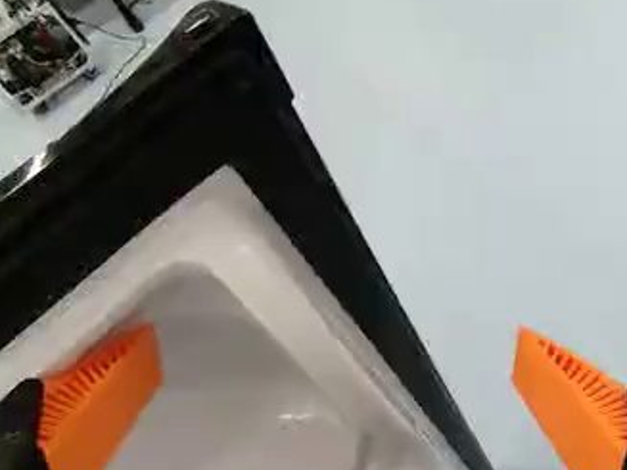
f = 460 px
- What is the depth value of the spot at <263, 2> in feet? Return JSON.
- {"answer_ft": 7.8}
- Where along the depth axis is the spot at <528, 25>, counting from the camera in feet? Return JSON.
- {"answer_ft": 4.7}
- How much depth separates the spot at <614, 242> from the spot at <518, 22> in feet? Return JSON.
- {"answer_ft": 1.8}
